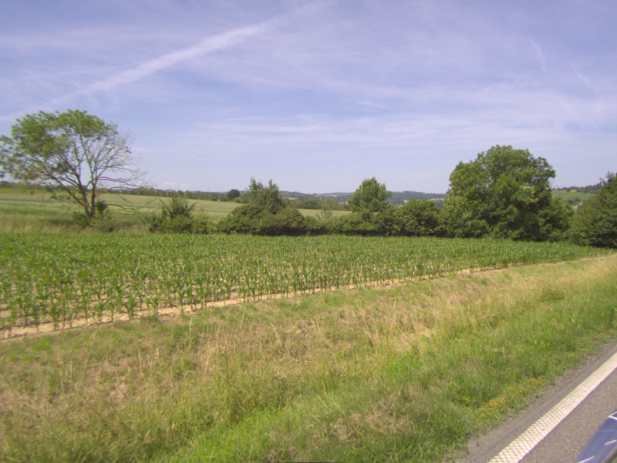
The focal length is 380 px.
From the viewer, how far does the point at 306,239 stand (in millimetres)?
29227

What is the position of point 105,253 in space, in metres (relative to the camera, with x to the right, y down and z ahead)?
(-9.35, 0.98, 17.77)

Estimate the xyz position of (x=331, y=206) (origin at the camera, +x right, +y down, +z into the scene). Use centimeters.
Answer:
(339, -335, 5471)

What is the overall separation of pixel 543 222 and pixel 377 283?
1566 inches

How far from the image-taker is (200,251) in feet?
64.9

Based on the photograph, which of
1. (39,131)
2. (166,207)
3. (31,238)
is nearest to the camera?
(31,238)

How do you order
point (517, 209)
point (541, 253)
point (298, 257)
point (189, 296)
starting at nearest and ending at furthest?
point (189, 296) → point (298, 257) → point (541, 253) → point (517, 209)

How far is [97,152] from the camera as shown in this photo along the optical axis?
128ft

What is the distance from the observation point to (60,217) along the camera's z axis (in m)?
39.9

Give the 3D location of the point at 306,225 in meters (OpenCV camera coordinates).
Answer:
(-0.12, -0.59, 36.31)

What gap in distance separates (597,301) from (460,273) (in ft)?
30.1

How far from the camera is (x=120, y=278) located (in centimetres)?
1147

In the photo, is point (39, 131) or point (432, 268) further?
point (39, 131)

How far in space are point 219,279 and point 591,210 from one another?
53.6 metres

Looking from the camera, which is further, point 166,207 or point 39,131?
point 39,131

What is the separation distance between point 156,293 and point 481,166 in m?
45.7

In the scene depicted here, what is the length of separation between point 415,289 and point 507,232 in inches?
1436

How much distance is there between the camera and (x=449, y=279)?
1545 centimetres

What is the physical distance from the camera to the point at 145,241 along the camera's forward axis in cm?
2420

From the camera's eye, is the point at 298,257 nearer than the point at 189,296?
No

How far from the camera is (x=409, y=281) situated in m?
14.3

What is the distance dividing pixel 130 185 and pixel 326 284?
32.8 meters

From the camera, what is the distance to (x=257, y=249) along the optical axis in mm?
21287
